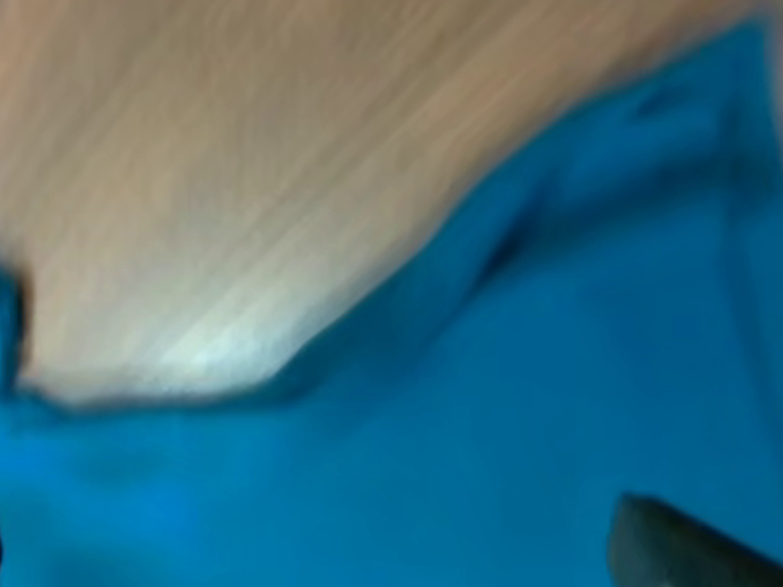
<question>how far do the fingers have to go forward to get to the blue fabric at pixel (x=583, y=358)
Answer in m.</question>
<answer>Around 0.118 metres forward.</answer>
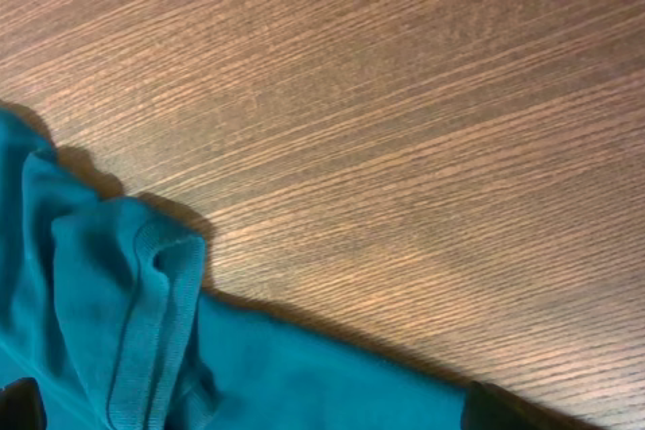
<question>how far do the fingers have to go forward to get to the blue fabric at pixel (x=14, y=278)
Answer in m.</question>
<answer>Around 0.148 metres forward.</answer>
